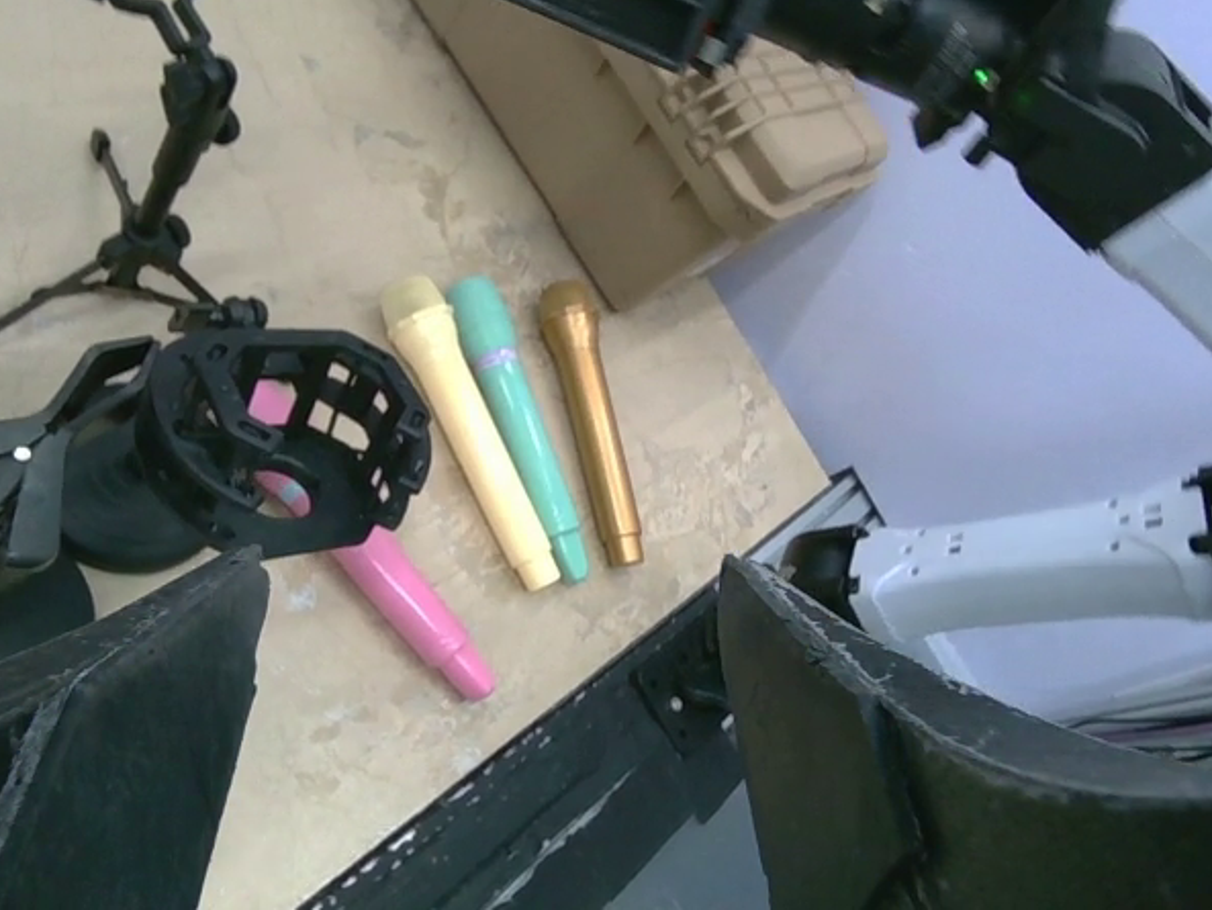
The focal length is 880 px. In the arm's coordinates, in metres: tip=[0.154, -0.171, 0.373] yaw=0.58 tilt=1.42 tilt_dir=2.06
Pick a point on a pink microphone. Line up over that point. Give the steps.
Pink microphone: at (379, 567)
Going straight down, the gripper lands at: (97, 823)
Error right in the picture: about 0.115 m
Error up in the picture: about 0.145 m
Picture right, in the arm's axes = (cos(yaw), sin(yaw)) = (cos(0.58), sin(0.58)) = (0.836, 0.548)
Picture up, in the arm's axes = (-sin(yaw), cos(yaw)) = (-0.548, 0.836)
Move = error right * picture right + error up * picture up = 0.115 * (0.836, 0.548) + 0.145 * (-0.548, 0.836) = (0.017, 0.184) m
Goal = tip + move = (0.154, -0.171) + (0.017, 0.184) = (0.171, 0.013) m
Distance to move = sqrt(0.017^2 + 0.184^2) = 0.185 m
Lined up before moving (within 0.02 m)? 0.185 >= 0.02, so no
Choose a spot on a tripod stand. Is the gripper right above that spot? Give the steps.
Tripod stand: at (199, 82)
Going straight down, the gripper lands at: (97, 823)
Error right in the picture: about -0.060 m, after correcting for the viewing angle (in raw pixels, the point is right of the landing spot)
Error up in the picture: about 0.277 m
Picture right, in the arm's axes = (cos(yaw), sin(yaw)) = (cos(0.58), sin(0.58)) = (0.836, 0.548)
Picture up, in the arm's axes = (-sin(yaw), cos(yaw)) = (-0.548, 0.836)
Move = error right * picture right + error up * picture up = -0.060 * (0.836, 0.548) + 0.277 * (-0.548, 0.836) = (-0.202, 0.199) m
Goal = tip + move = (0.154, -0.171) + (-0.202, 0.199) = (-0.048, 0.028) m
Distance to move = sqrt((-0.202)^2 + 0.199^2) = 0.284 m
Lined up (within 0.02 m)? 0.284 >= 0.02, so no
